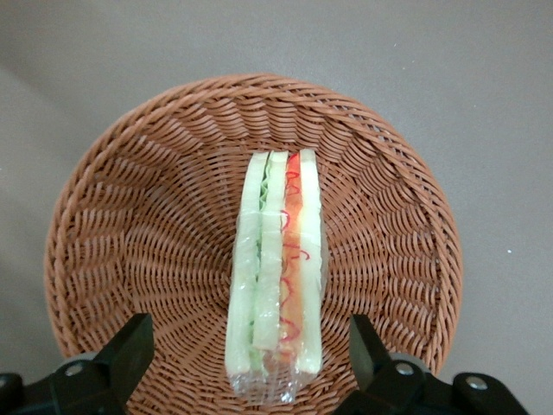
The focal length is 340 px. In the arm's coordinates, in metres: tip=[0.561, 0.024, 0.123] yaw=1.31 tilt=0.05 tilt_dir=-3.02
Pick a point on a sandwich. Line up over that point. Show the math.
Sandwich: pixel (275, 277)
Going straight down, the gripper lands at: (254, 318)
Error right in the picture ≈ 0.010 m
Error up in the picture ≈ 0.015 m
Picture right, in the arm's axes = (cos(yaw), sin(yaw)) = (cos(1.31), sin(1.31)) = (0.258, 0.966)
Picture up, in the arm's axes = (-sin(yaw), cos(yaw)) = (-0.966, 0.258)
Move = error right · picture right + error up · picture up = 0.010 · (0.258, 0.966) + 0.015 · (-0.966, 0.258) = (-0.012, 0.014) m
New position = tip + move = (0.561, 0.024) + (-0.012, 0.014) = (0.549, 0.038) m
Length of the move = √((-0.012)² + 0.014²) = 0.018 m
Already lined up (within 0.02 m)? 0.018 < 0.02, so yes
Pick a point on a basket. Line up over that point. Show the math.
Basket: pixel (122, 225)
Going straight down, the gripper lands at: (254, 318)
Error right in the picture ≈ -0.115 m
Error up in the picture ≈ 0.030 m
Picture right, in the arm's axes = (cos(yaw), sin(yaw)) = (cos(1.31), sin(1.31)) = (0.258, 0.966)
Picture up, in the arm's axes = (-sin(yaw), cos(yaw)) = (-0.966, 0.258)
Move = error right · picture right + error up · picture up = -0.115 · (0.258, 0.966) + 0.030 · (-0.966, 0.258) = (-0.059, -0.103) m
New position = tip + move = (0.561, 0.024) + (-0.059, -0.103) = (0.502, -0.079) m
Length of the move = √((-0.059)² + (-0.103)²) = 0.119 m
Already lined up (within 0.02 m)? 0.119 ≥ 0.02, so no
